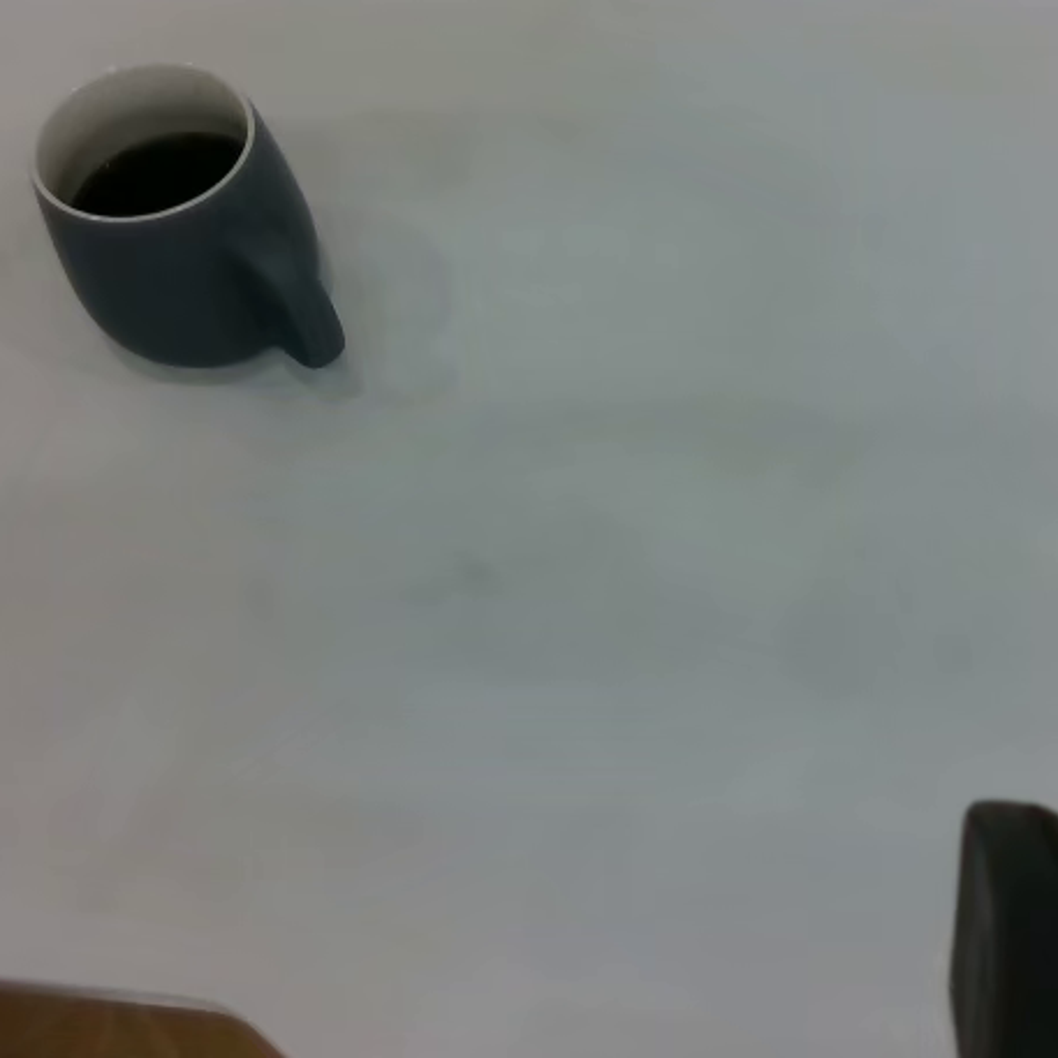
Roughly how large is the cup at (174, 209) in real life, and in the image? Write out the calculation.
True size ≈ 11.7 cm
Endpoints: (116, 70), (238, 363)
Size in pixels = sqrt((238 - 116)^2 + (363 - 70)^2) = 317 px
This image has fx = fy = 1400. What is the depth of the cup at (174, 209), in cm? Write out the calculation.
Depth = focal length * true size / size in pixels = 1400 * 11.7 / 317 = 51.7 cm
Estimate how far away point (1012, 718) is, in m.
0.50
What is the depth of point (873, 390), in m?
0.57
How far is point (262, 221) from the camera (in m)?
0.52
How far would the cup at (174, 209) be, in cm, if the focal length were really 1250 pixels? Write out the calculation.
Depth = focal length * true size / size in pixels = 1250 * 11.7 / 317 = 46.1 cm
